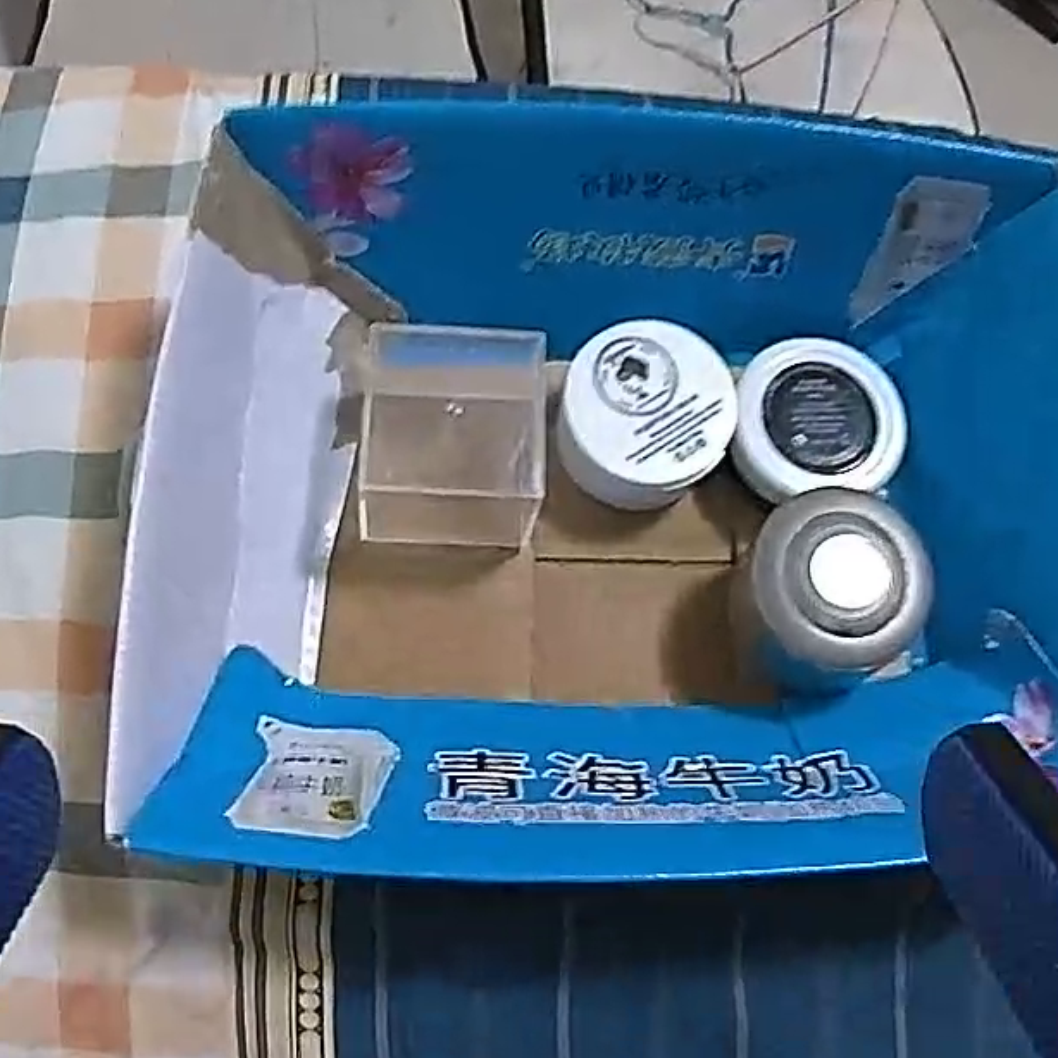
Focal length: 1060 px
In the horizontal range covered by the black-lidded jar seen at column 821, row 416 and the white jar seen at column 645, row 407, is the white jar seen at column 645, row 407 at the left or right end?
Left.
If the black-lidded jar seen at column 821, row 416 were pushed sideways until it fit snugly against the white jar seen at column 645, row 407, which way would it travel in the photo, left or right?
Left.
